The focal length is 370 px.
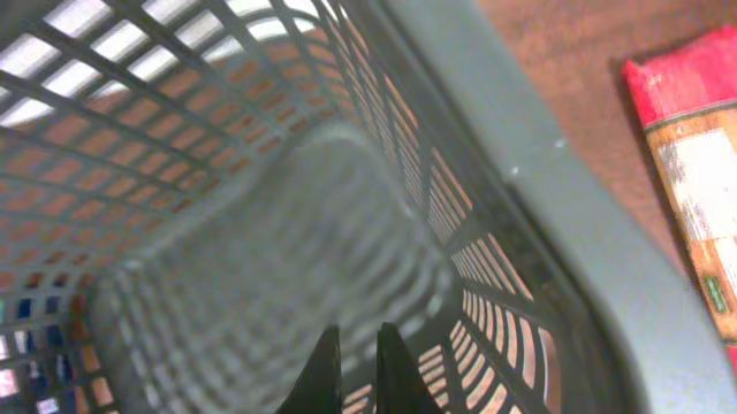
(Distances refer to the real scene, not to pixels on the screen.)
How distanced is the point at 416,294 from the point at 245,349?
17.4 cm

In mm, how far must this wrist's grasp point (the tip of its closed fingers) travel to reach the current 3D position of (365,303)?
251

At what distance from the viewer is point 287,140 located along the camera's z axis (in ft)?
1.189

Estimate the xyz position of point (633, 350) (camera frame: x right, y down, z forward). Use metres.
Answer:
(0.054, 0.029, 0.075)

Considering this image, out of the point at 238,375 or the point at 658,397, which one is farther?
the point at 238,375

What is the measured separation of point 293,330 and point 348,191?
0.142 meters

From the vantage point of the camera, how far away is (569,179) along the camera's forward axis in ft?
0.264

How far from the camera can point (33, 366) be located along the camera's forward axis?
1.109 feet

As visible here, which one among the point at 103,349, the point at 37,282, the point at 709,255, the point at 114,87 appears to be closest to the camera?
the point at 114,87

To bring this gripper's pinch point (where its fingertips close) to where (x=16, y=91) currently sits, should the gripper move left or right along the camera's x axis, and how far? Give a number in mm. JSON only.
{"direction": "left", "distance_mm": 186}

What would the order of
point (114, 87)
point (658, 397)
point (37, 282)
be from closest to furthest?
point (658, 397), point (114, 87), point (37, 282)

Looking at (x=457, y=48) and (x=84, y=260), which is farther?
(x=84, y=260)

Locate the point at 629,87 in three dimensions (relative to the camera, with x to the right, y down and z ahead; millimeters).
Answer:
(236, -105, 330)

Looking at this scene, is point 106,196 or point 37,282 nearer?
point 106,196

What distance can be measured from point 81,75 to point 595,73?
0.404 meters

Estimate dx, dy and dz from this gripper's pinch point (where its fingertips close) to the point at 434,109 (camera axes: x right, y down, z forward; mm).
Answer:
(20, -62, 11)

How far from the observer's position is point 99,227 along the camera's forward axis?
0.336 metres

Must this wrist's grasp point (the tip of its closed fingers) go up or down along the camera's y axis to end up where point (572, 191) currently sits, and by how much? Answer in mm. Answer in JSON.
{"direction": "up", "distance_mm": 38}

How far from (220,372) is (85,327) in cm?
15.7

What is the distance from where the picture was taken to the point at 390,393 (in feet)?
0.210

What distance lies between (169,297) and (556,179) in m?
0.403

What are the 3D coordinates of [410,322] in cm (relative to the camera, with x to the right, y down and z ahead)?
(4.0, 10.3, 32.9)

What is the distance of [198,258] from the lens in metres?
0.383

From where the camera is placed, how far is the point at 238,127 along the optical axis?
0.311 meters

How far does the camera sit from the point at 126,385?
382mm

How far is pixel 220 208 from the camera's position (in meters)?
0.383

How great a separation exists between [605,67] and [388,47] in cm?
32.8
